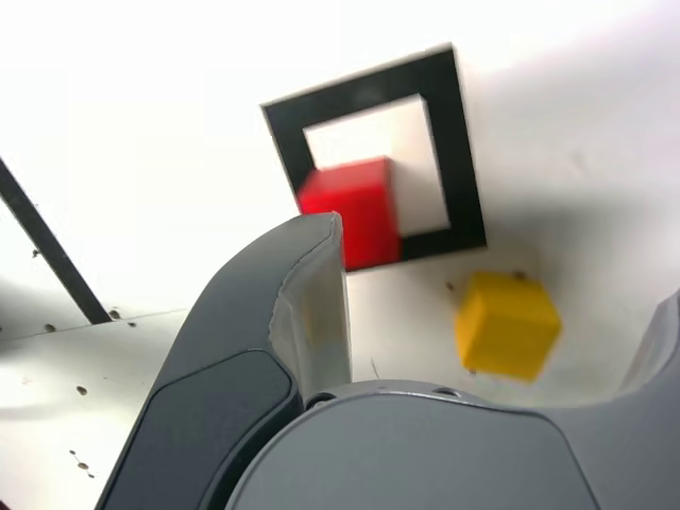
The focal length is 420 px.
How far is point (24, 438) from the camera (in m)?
0.403
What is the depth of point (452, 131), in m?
0.203
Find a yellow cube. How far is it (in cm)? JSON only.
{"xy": [508, 324], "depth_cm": 20.4}
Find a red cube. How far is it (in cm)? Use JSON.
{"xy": [355, 190], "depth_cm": 18.3}
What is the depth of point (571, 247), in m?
0.222
